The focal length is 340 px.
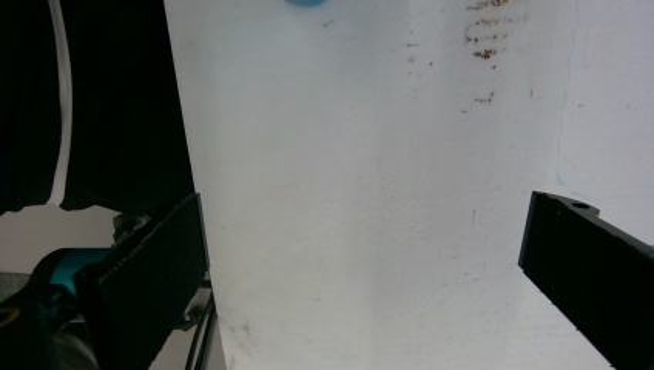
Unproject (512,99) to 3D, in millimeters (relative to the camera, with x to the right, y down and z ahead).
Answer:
(145, -67, 258)

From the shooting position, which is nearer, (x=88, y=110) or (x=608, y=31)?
(x=608, y=31)

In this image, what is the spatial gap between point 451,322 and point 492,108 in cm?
19.9

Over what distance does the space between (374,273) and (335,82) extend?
0.560 ft

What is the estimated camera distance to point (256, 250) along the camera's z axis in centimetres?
30.5

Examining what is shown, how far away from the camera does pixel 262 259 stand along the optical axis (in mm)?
307

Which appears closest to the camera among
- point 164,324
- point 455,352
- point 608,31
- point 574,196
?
point 164,324

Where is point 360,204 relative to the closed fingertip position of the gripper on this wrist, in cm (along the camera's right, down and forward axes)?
(2.1, 0.8, 17.5)

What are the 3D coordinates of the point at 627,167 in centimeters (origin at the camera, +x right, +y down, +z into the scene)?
(24.2, -1.4, 26.7)

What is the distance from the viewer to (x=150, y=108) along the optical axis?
0.35 m

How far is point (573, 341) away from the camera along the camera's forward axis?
12.40 inches

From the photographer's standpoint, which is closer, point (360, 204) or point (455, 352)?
point (360, 204)

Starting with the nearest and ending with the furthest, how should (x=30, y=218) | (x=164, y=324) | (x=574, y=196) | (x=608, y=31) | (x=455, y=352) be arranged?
(x=164, y=324), (x=608, y=31), (x=574, y=196), (x=455, y=352), (x=30, y=218)

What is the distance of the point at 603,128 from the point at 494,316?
0.18m

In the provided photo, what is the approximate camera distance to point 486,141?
0.877ft

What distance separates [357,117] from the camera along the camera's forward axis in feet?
0.88

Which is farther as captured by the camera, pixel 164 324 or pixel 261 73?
pixel 261 73

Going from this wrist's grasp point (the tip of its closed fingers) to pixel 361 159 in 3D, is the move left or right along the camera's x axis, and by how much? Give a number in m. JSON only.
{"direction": "right", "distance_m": 0.021}

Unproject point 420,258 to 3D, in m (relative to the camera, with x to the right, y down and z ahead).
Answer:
(0.085, 0.065, 0.299)

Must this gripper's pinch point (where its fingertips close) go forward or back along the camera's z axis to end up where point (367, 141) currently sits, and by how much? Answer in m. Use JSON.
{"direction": "forward", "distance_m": 0.160}

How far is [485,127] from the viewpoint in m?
0.27

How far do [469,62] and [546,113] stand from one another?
0.07 metres

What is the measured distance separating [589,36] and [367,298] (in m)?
0.27

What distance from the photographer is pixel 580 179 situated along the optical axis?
0.892 ft

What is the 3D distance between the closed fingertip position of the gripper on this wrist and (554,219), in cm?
5.7

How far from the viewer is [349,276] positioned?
0.31m

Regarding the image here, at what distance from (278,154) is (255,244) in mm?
86
